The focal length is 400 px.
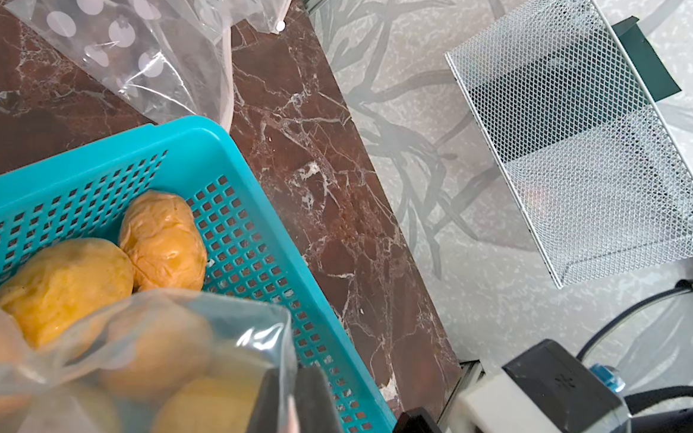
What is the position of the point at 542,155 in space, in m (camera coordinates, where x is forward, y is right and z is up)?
(0.580, 0.262, 0.082)

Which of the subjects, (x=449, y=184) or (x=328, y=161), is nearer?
(x=328, y=161)

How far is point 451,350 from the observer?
0.734 m

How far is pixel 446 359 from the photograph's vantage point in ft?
2.333

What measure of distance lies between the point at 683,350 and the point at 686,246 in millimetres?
183

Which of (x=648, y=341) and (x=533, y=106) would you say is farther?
(x=648, y=341)

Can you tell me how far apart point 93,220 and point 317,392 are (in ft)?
0.869

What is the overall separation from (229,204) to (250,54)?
1.019 ft

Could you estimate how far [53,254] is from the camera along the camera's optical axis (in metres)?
0.239

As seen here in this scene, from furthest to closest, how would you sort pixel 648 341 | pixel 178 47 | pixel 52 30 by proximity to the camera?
1. pixel 648 341
2. pixel 178 47
3. pixel 52 30

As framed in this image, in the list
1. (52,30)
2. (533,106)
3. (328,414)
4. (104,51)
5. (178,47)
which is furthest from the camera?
(533,106)

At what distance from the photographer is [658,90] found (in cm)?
56.6

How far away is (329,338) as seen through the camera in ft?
1.151

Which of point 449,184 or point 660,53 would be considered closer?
point 660,53

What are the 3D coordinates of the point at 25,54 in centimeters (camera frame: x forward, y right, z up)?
(30.1, -28.0, 13.1)

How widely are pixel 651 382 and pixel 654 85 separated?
15.68 inches

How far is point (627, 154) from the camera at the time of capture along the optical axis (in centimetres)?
54.4

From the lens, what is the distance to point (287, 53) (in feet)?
2.065

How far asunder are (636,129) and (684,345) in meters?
0.311

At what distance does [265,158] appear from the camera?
1.666 ft

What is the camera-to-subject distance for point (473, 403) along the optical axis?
15.2 cm

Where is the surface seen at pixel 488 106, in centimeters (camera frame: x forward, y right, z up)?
(58.7, 19.8, 15.0)

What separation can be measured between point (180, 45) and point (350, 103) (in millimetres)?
442
